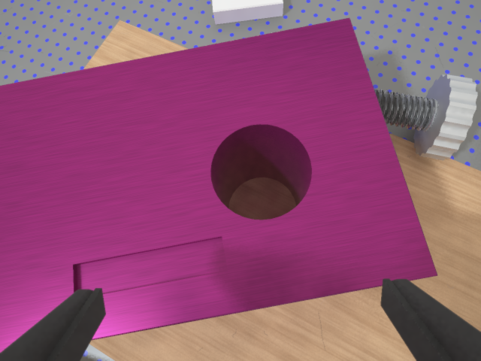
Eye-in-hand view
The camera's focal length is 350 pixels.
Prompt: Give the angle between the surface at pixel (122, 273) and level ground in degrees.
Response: 0

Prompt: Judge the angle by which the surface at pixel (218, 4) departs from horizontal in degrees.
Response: 0

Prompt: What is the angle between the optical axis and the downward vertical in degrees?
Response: 18

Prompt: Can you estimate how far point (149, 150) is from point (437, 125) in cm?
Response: 15

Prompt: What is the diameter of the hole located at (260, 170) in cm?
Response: 4

